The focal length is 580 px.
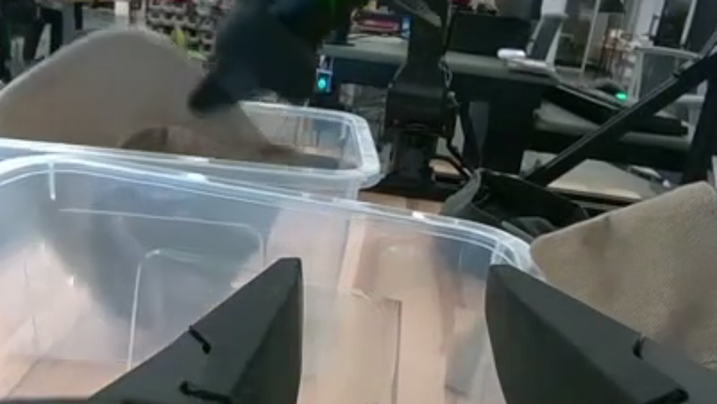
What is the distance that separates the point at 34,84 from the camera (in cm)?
38.2

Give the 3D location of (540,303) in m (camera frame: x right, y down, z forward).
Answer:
(0.027, 0.015, 0.088)

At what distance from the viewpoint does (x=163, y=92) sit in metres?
0.409

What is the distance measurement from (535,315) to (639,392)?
0.023 metres

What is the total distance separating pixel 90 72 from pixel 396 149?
0.439 m

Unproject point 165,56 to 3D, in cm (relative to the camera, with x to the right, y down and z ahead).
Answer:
(-13.9, -10.5, 41.0)

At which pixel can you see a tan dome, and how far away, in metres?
(104, 84), 0.397 metres

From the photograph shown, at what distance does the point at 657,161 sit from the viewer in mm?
697

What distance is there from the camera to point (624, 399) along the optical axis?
0.212ft

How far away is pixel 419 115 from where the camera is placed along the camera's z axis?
0.739 meters

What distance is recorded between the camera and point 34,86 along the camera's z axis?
0.382 metres

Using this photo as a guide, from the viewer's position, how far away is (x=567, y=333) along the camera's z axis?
3.06 inches

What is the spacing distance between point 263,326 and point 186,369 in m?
0.014

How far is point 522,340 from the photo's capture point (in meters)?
0.090
